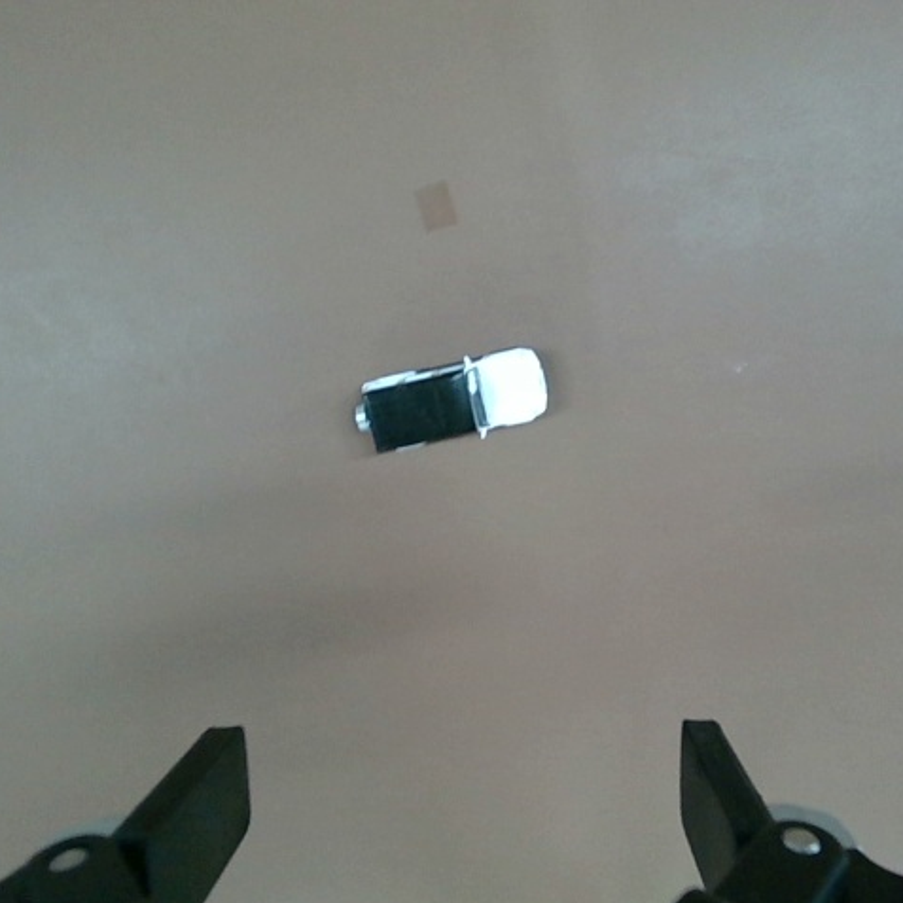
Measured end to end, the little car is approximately 14 centimeters.
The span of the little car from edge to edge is 5 centimeters.
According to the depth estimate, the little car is 52 centimeters from the camera.
